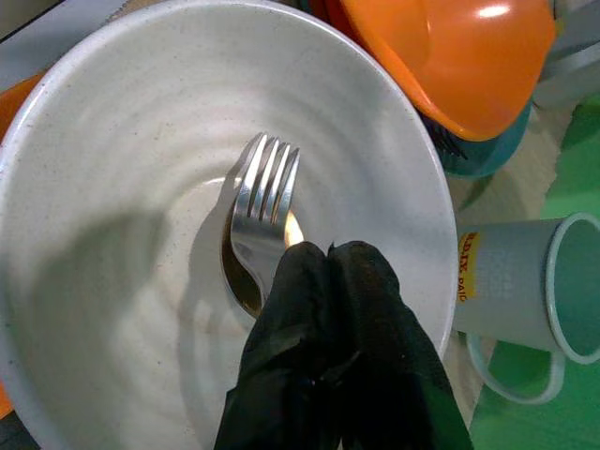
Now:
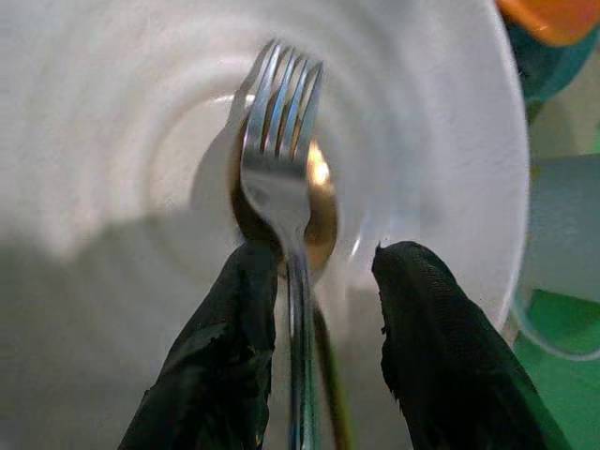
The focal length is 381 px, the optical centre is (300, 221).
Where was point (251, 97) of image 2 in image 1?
[239, 178]
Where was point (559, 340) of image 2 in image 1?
[515, 387]
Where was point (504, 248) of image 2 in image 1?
[440, 298]
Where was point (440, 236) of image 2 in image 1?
hidden
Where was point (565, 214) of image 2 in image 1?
[503, 271]
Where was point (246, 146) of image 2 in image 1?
[235, 215]
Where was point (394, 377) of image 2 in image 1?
on the gripper
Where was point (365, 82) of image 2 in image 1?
[329, 168]
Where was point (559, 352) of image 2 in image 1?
[511, 396]
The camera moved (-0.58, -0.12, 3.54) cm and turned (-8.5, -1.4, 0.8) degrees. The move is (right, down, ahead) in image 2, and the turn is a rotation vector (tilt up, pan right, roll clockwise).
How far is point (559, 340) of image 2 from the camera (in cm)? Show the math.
Same point in image 1: (515, 387)
Lens distortion: small
Corrected for the turn = (515, 387) rotated by (8.5, 1.4, -0.8) degrees = (518, 322)
Parallax in x = 518 − 559 = -41 px
Pixels from centre = 518 − 300 = 218 px
Depth = (focal length × move right − pixels from centre × move ahead) ÷ parallax = (381 × (-0.58) − 218 × 3.54) ÷ (-41) = (-220.98 − 771.72) ÷ (-41) = -992.7 ÷ (-41) = 24.2 cm
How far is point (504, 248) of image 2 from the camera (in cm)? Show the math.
Same point in image 1: (440, 298)
Lens distortion: small
Corrected for the turn = (440, 298) rotated by (8.5, 1.4, -0.8) degrees = (449, 239)
Parallax in x = 449 − 504 = -55 px
Pixels from centre = 449 − 300 = 149 px
Depth = (focal length × move right − pixels from centre × move ahead) ÷ parallax = (381 × (-0.58) − 149 × 3.54) ÷ (-55) = (-220.98 − 527.46) ÷ (-55) = -748.44 ÷ (-55) = 13.6 cm
